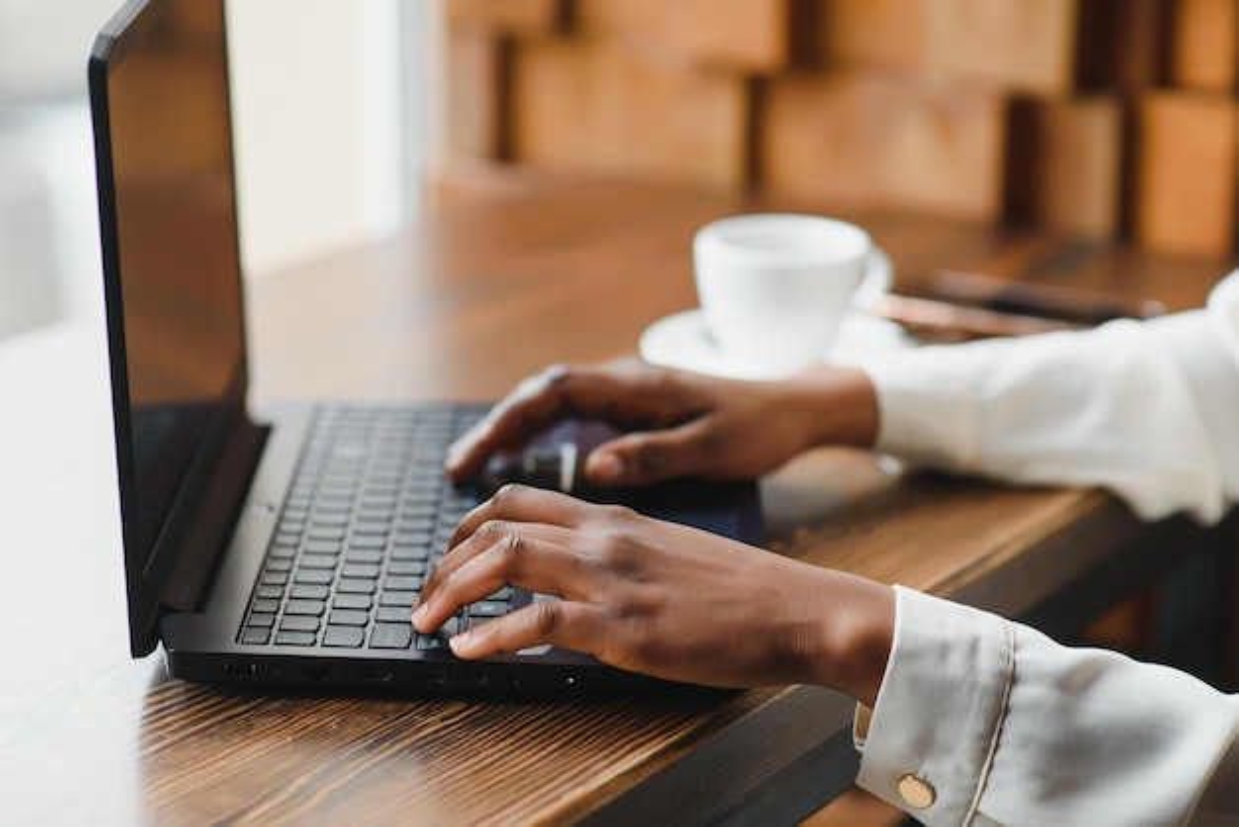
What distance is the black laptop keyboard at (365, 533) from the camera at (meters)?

It's 1.242 meters away.

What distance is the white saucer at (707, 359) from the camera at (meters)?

It's 1.483 meters away.

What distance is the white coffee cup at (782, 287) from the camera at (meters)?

It's 1.442 meters away.

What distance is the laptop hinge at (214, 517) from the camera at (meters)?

It's 1.245 meters away.

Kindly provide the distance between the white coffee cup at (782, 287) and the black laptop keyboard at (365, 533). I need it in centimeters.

About 31.7 centimeters.

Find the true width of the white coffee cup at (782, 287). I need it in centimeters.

Close to 8.8 centimeters.

